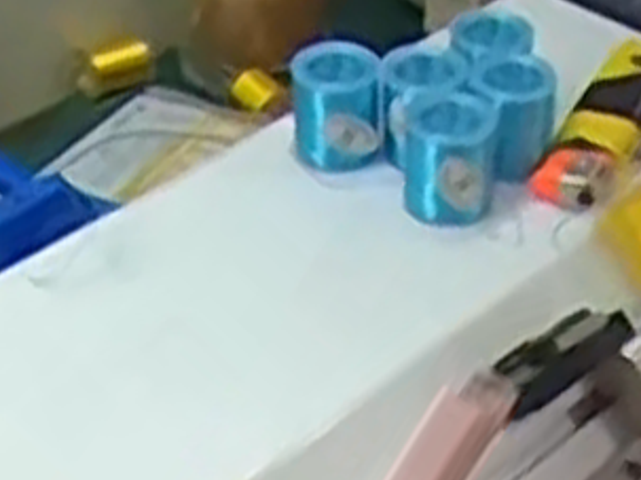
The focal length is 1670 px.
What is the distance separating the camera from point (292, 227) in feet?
1.596

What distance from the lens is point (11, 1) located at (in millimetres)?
774

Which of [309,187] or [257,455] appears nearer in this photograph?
[257,455]

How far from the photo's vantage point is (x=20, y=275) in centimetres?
47.0

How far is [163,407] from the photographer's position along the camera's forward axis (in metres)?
0.433

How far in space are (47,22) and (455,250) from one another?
357 mm

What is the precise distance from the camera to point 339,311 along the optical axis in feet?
1.507

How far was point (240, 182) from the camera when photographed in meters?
0.496

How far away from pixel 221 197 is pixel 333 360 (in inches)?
2.77

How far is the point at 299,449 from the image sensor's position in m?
0.413

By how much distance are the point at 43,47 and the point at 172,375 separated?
0.370 m

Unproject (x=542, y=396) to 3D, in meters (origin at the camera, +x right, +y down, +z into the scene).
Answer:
(0.057, 0.040, 0.424)

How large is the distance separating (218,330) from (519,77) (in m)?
0.114

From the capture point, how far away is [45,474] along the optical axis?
411 millimetres

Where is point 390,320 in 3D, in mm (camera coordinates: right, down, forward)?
(19, 22, 455)

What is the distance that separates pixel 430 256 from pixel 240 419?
3.05 inches

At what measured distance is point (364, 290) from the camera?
0.465m

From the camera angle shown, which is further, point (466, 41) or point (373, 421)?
point (466, 41)

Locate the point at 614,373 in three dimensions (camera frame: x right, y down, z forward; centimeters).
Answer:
(7.7, 3.5, 43.6)

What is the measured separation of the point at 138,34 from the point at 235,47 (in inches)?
1.76
